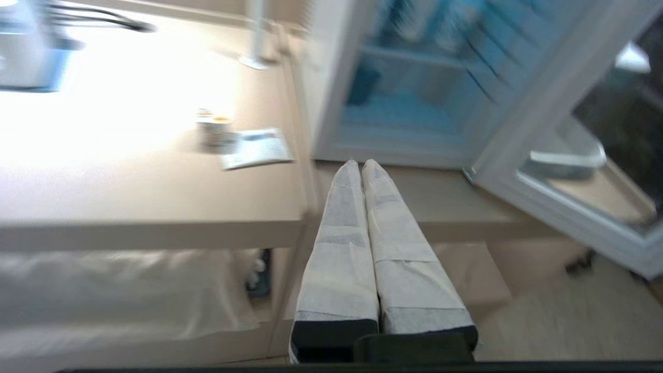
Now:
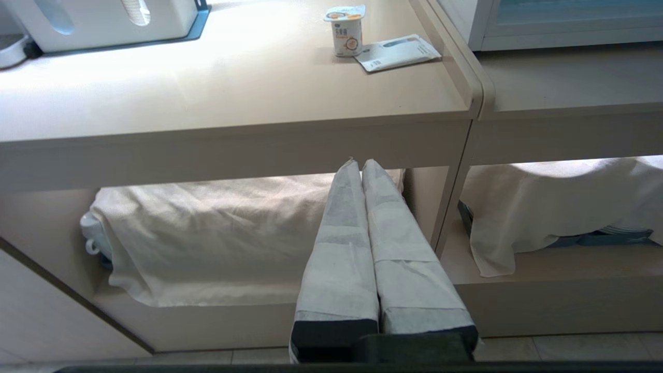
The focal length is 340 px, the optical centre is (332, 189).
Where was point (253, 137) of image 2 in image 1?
[110, 230]
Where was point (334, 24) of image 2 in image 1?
[202, 122]
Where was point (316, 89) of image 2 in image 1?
[177, 183]
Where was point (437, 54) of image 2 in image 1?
[288, 156]
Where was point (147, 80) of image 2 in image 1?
out of view
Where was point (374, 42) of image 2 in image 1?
[237, 130]
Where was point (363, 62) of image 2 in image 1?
[225, 155]
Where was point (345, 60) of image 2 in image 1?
[207, 149]
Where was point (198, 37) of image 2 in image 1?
[55, 90]
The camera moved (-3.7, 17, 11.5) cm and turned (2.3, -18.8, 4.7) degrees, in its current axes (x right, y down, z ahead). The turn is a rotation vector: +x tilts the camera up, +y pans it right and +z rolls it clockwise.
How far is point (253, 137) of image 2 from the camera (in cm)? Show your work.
Same point in image 1: (110, 230)
Lens distortion: small
Corrected for the turn = (110, 230) rotated by (-2.3, 18.8, -4.7) degrees = (248, 249)
Disparity in y = 249 - 137 = 112 px
Pixels from centre = 249 - 189 = 60 px
Depth = (focal length × move down - pixels from centre × move ahead) / disparity = (340 × 17 - 60 × 11.5) / 112 = (5780 - 690) / 112 = 5090 / 112 = 45.4 cm
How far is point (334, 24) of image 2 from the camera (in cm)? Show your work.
Same point in image 1: (202, 122)
Lens distortion: small
Corrected for the turn = (202, 122) rotated by (-2.3, 18.8, -4.7) degrees = (316, 146)
Disparity in y = 146 - 24 = 122 px
Pixels from centre = 146 - 189 = -43 px
Depth = (focal length × move down - pixels from centre × move ahead) / disparity = (340 × 17 - (-43) × 11.5) / 122 = (5780 - (-494.5)) / 122 = 6274.5 / 122 = 51.4 cm
